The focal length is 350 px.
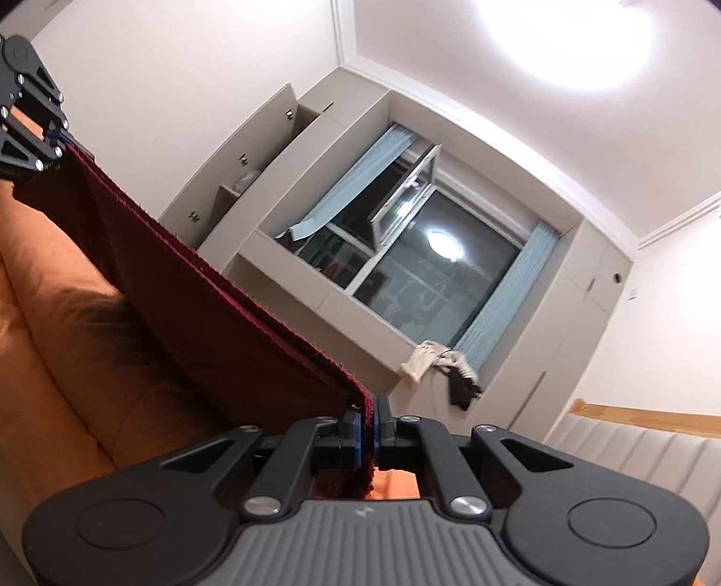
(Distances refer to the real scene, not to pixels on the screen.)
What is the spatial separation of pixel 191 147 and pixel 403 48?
176.4 centimetres

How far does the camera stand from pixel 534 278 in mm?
2600

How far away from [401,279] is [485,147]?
1.332 m

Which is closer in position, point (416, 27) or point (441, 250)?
point (416, 27)

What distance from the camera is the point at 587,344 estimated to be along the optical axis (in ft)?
6.666

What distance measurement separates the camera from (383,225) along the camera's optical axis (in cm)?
264.3

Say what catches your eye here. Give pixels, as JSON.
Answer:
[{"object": "dark window", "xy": [437, 279]}]

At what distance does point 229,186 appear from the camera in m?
2.527

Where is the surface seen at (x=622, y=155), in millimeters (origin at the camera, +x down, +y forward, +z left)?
(-978, 1758, -1752)

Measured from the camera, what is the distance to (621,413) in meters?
1.130

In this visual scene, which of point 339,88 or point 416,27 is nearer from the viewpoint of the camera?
point 416,27

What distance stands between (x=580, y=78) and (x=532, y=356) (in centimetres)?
182.0

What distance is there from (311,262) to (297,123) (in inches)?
48.63

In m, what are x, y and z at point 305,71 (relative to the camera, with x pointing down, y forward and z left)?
(-1.772, 2.375, 0.439)

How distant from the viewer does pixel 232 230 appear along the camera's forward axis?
229.4 cm

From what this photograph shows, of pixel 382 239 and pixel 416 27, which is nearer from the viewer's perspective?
pixel 416 27

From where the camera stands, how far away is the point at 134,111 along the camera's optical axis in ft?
4.738

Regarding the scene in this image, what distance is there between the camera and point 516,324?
2.322 metres
